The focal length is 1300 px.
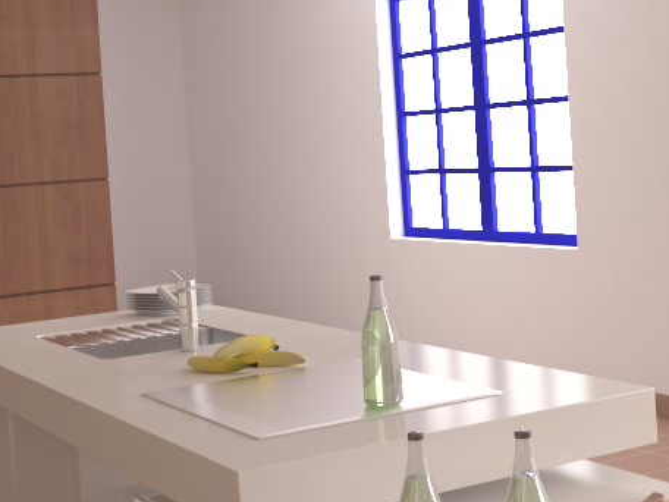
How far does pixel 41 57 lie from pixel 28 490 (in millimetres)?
2105

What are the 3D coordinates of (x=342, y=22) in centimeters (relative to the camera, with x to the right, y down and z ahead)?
(5, -139, 785)

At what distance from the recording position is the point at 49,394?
2.82 metres

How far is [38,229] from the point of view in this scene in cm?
487

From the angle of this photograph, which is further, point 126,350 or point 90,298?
point 90,298

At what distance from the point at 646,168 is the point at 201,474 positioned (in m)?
3.91

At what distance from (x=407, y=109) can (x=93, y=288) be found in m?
3.11

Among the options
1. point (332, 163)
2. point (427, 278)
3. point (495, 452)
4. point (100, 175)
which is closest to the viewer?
point (495, 452)

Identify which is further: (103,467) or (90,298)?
(90,298)

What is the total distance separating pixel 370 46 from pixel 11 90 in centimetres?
318

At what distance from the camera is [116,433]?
245 cm

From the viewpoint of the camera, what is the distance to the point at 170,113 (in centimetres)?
1009

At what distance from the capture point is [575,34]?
19.5 ft

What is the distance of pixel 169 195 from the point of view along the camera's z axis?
1012 cm

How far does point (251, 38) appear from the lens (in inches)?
354

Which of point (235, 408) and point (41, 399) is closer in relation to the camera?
point (235, 408)

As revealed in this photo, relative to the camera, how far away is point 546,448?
224 cm

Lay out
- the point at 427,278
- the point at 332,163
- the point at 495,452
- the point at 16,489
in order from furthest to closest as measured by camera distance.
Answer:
the point at 332,163, the point at 427,278, the point at 16,489, the point at 495,452

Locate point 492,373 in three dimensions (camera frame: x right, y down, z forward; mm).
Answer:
(315, 243, 2603)

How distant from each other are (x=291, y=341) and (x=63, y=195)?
195 cm

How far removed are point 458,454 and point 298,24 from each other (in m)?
6.47

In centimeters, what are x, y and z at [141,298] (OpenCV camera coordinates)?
(-58, 14, 396)

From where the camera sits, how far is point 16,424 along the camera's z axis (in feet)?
10.7
